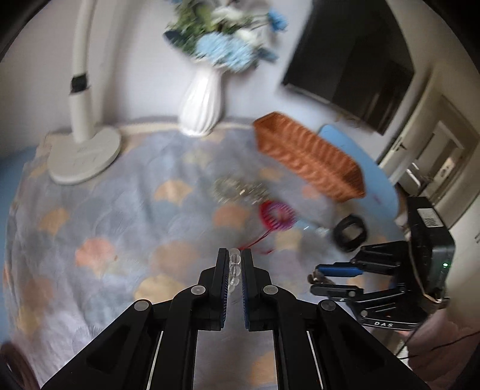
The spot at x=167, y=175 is 0.0 cm above the tabletop.
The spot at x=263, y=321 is 13.1 cm above the tabletop.
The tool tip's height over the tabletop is 8.8 cm.
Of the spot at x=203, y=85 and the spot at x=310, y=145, the spot at x=203, y=85 is higher.
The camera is 20.4 cm above the tabletop.
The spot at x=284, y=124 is 4.2 cm above the tabletop.
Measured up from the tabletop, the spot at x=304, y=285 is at 0.0 cm.
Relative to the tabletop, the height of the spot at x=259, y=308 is 12.9 cm.
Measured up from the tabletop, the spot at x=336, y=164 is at 2.7 cm.
